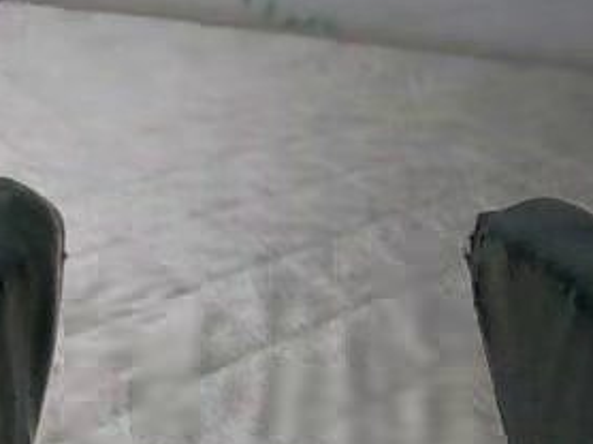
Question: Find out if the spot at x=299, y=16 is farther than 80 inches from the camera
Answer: nope

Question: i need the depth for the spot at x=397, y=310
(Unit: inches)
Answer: 30.8 inches

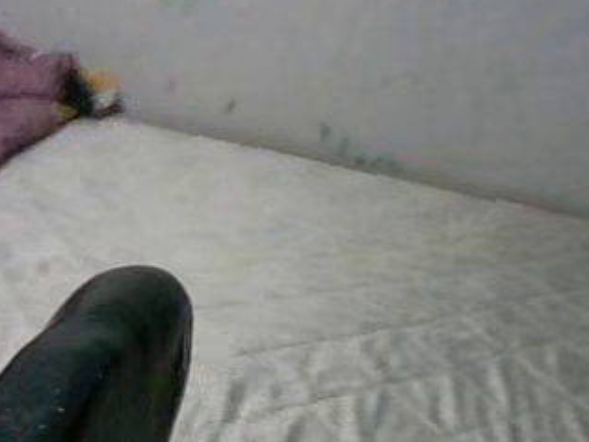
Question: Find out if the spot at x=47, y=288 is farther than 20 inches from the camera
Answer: yep

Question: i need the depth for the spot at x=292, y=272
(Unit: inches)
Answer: 39.1 inches

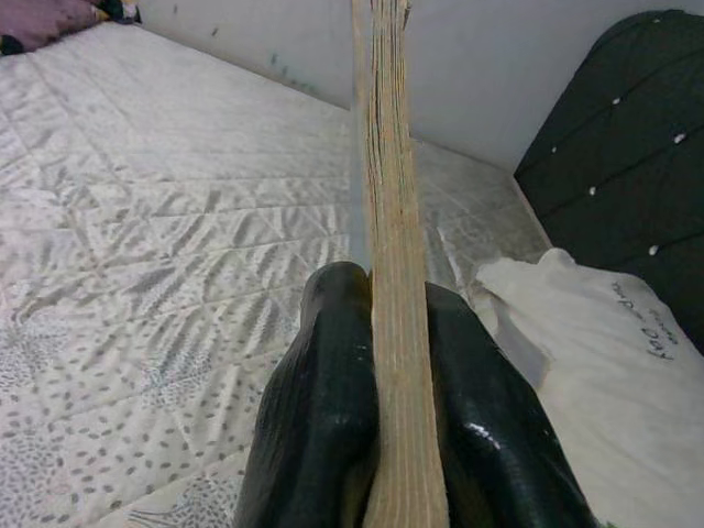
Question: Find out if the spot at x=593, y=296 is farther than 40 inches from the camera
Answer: nope

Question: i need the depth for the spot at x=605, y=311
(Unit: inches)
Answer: 24.5 inches

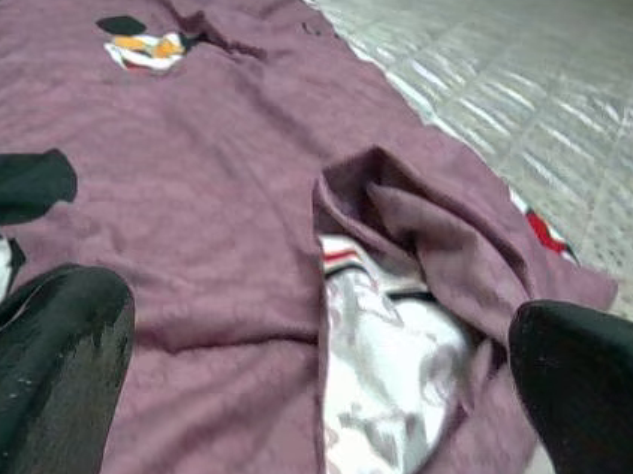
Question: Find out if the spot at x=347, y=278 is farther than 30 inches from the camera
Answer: nope

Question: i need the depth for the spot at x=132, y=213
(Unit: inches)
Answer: 15.5 inches

